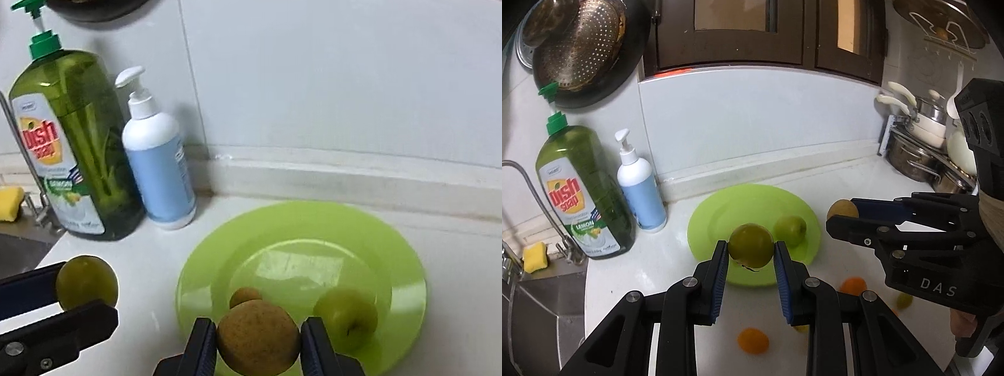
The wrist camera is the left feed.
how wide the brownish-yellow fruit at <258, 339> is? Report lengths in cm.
2.9 cm
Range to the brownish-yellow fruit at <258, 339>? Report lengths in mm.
111 mm
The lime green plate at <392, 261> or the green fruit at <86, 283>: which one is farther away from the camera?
the lime green plate
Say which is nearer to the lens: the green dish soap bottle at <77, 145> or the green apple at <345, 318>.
the green apple
